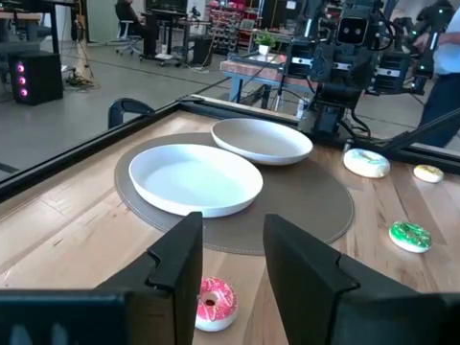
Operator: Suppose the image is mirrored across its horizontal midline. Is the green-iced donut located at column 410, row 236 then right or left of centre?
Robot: Right
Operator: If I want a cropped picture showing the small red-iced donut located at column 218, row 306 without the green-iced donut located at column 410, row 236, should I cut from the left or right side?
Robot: Right
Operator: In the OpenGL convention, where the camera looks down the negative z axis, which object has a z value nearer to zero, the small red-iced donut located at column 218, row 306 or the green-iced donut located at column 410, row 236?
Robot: The small red-iced donut
